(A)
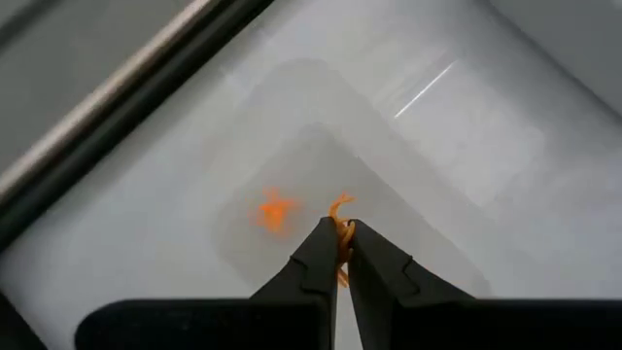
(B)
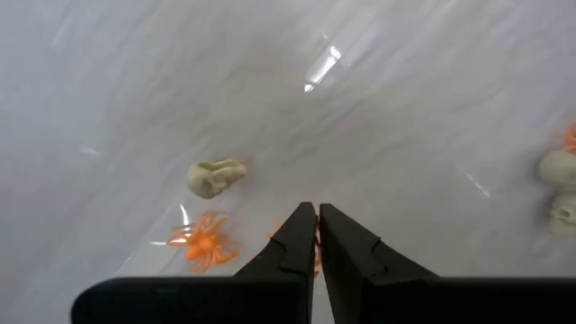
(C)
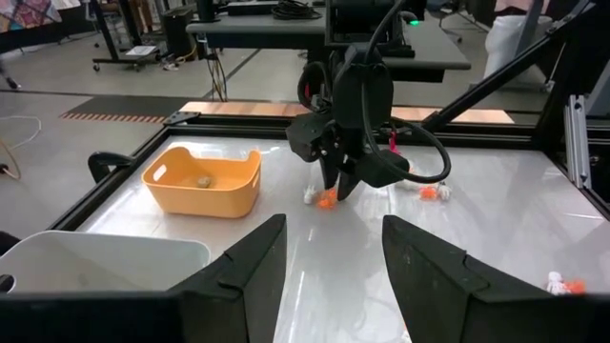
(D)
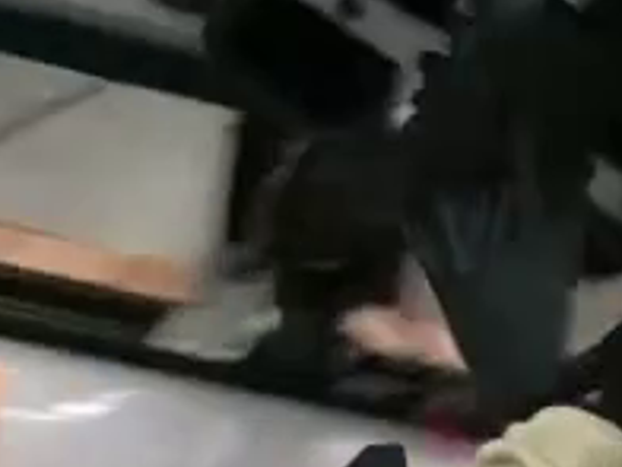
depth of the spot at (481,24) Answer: 8.3 in.
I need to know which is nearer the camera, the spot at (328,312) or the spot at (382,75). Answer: The spot at (382,75).
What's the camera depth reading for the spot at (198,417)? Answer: 23.6 in.
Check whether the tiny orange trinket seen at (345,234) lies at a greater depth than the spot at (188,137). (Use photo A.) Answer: No.
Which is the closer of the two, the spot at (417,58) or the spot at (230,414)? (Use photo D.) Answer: The spot at (417,58).
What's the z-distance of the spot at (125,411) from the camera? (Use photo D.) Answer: 23.2 in.
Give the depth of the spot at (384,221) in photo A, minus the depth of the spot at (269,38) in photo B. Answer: 3.1 in.
